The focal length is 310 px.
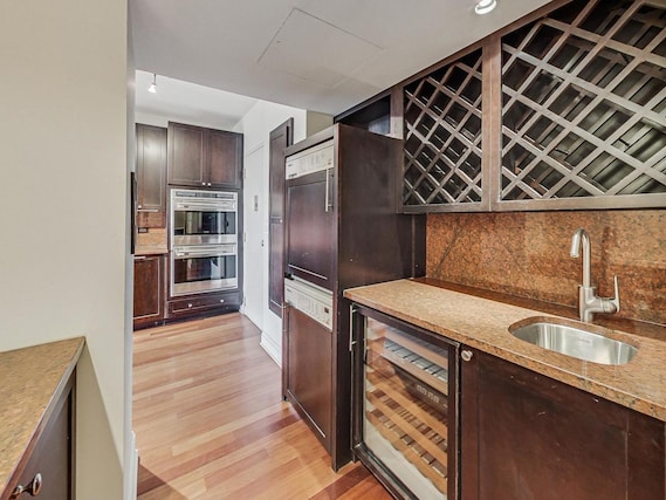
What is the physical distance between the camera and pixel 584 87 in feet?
3.78

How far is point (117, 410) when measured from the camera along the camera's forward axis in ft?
4.12

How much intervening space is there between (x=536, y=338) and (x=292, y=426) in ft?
5.29

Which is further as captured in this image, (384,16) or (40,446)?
(384,16)

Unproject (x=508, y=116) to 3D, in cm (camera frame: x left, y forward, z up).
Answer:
(-83, 142, 63)

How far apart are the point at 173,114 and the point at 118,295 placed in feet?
12.7

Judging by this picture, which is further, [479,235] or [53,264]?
[479,235]

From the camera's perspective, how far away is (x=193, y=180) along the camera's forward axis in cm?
417

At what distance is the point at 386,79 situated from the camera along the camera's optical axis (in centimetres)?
192

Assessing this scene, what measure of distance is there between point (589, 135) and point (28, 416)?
1.92 meters

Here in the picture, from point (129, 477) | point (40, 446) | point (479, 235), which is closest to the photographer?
point (40, 446)

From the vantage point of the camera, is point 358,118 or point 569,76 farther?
point 358,118

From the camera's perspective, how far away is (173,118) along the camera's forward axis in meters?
4.43

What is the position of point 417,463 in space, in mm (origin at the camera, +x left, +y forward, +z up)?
(-400, 1442, -1002)

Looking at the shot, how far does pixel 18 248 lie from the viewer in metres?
1.09

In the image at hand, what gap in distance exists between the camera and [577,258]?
4.65 feet

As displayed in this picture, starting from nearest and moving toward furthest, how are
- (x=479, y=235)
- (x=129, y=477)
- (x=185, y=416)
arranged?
(x=129, y=477) → (x=479, y=235) → (x=185, y=416)

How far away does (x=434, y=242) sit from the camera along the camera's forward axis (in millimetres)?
2089

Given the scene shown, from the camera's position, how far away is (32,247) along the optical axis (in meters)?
1.11

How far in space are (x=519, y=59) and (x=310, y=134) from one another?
160 centimetres

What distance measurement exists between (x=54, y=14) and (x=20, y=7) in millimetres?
86

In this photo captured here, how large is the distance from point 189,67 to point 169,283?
296 centimetres

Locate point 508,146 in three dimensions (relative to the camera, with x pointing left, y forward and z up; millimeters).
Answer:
(-815, 1401, 477)
